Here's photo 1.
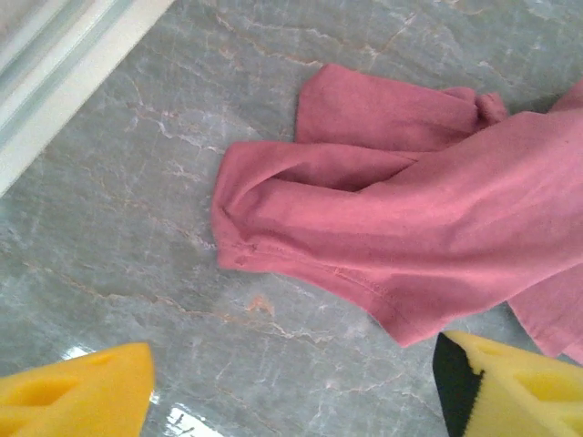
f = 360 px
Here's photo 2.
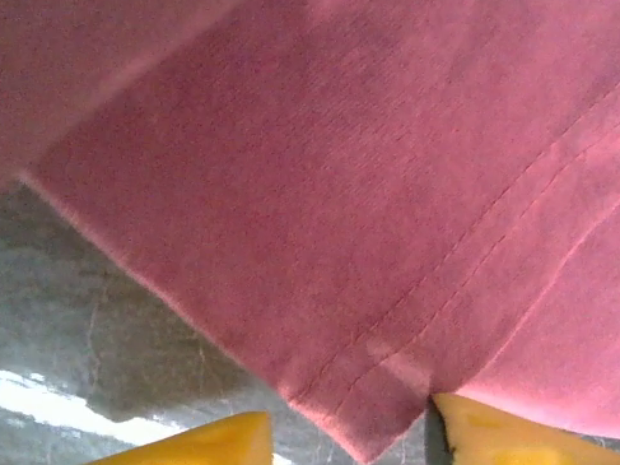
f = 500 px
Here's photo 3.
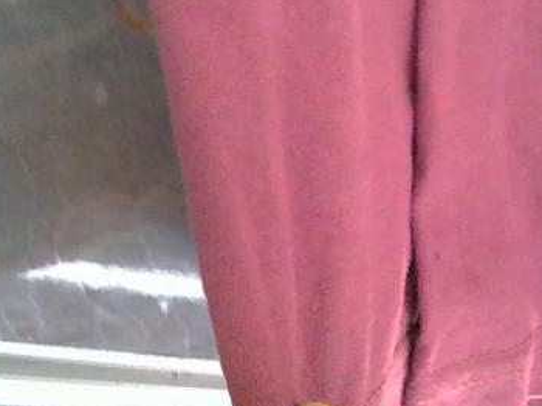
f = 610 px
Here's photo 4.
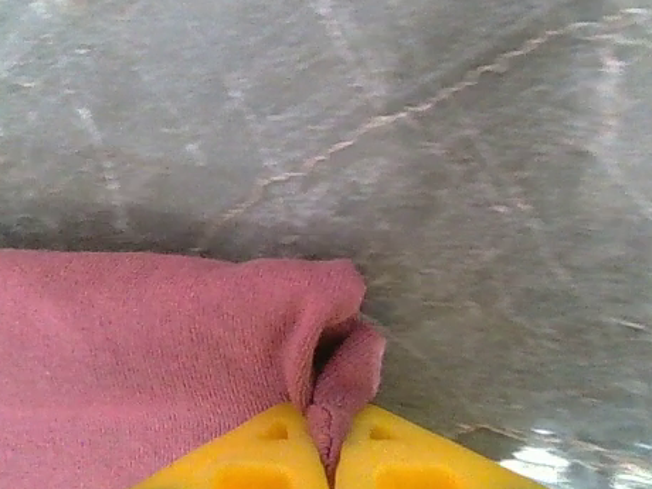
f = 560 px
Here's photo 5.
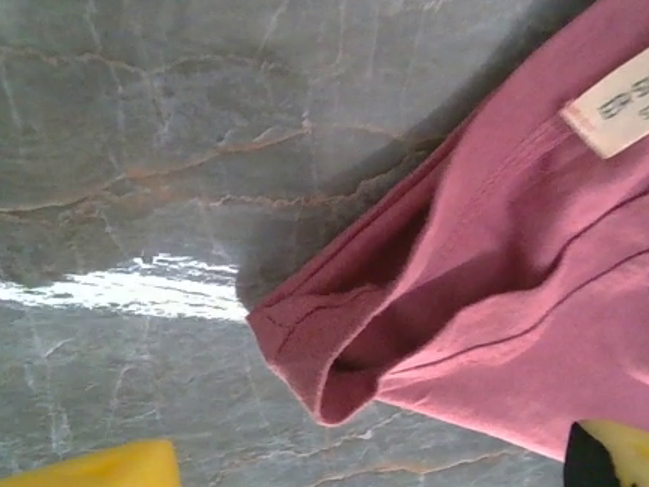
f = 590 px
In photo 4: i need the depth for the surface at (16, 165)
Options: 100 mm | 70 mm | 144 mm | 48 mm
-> 100 mm
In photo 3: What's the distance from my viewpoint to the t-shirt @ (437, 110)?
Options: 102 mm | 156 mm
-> 156 mm
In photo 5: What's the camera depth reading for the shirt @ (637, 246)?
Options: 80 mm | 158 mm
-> 158 mm
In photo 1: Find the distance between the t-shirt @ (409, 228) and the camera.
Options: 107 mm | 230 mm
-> 230 mm
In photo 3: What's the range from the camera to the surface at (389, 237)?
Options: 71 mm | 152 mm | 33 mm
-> 152 mm
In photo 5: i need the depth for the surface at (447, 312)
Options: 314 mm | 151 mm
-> 151 mm
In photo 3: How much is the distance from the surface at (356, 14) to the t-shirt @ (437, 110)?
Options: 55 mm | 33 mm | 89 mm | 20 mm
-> 33 mm
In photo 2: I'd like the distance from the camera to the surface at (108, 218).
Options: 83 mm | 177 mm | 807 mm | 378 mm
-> 83 mm
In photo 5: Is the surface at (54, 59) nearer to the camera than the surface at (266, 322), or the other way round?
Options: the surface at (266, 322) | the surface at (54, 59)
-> the surface at (54, 59)
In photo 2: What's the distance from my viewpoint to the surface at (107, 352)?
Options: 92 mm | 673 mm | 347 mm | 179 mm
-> 92 mm
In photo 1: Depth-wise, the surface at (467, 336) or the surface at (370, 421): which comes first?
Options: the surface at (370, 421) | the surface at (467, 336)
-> the surface at (467, 336)
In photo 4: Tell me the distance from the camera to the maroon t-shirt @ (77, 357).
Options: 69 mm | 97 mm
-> 97 mm
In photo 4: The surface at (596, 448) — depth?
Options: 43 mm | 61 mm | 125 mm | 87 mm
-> 87 mm
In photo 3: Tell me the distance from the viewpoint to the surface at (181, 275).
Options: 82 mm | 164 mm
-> 164 mm
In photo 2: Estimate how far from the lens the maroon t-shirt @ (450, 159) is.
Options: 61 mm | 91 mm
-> 91 mm
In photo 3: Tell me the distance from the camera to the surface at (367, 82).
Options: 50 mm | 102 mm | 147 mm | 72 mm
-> 147 mm
